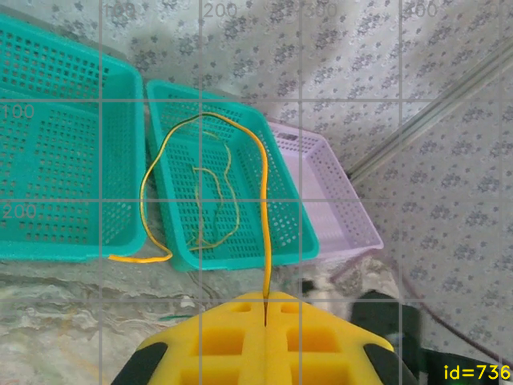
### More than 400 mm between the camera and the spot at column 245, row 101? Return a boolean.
True

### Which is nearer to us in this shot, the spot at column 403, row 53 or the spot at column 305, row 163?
The spot at column 403, row 53

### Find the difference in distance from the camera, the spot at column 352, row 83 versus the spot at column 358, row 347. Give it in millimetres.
About 672 mm

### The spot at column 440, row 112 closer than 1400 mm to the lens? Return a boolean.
True

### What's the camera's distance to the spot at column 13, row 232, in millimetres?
About 382 mm

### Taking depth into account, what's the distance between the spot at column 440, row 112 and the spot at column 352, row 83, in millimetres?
About 300 mm

